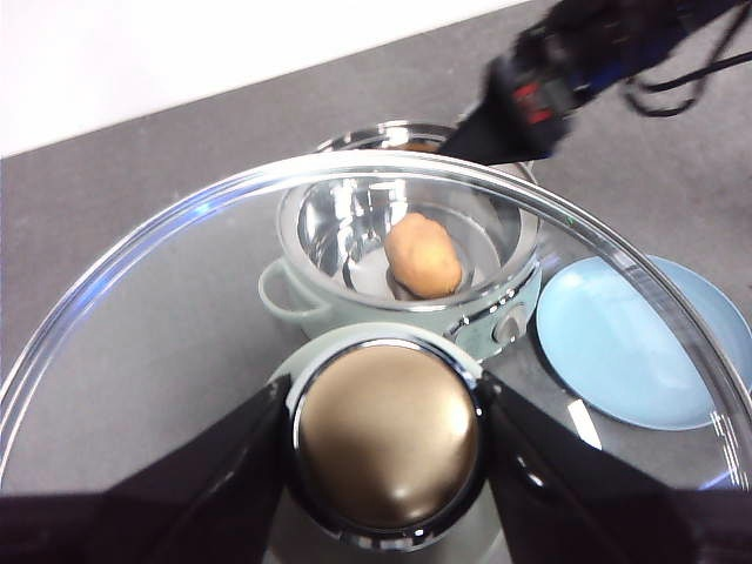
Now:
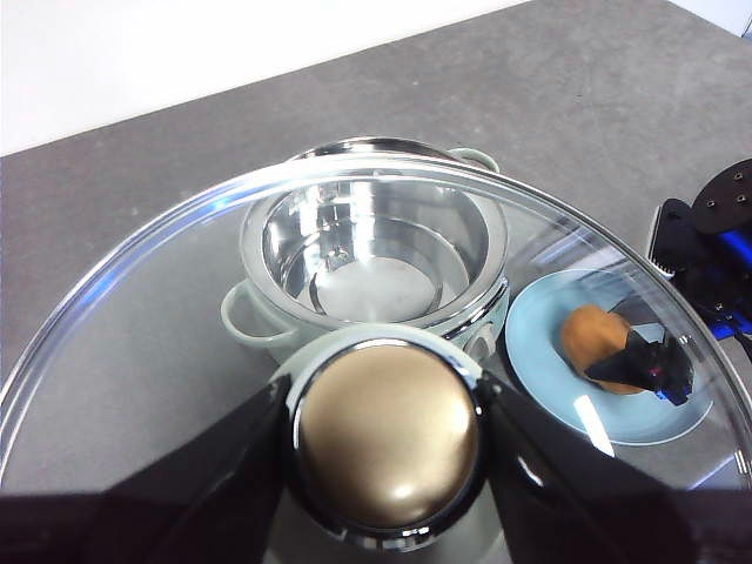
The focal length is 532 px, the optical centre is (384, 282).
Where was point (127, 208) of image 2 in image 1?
[169, 192]
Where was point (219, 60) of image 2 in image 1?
[257, 50]
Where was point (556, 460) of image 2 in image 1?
on the gripper
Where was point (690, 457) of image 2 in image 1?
[725, 445]
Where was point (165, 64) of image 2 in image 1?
[205, 53]
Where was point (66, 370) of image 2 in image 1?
[110, 344]
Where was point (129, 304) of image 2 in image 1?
[170, 283]
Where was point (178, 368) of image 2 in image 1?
[215, 344]
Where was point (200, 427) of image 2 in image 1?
[235, 400]
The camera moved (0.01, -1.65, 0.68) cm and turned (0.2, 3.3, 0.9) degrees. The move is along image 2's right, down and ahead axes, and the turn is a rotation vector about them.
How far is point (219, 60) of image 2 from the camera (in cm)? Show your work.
Same point in image 1: (257, 50)
Lens distortion: small
Corrected for the turn = (257, 50) rotated by (-0.2, -3.3, -0.9) degrees = (221, 51)
Parallax in y = 51 - 60 = -9 px, too small to triangulate
Depth by eye: about 80.7 cm
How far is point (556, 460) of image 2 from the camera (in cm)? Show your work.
Same point in image 1: it moves with the camera, so can't triangulate
Depth by eye: about 8.9 cm
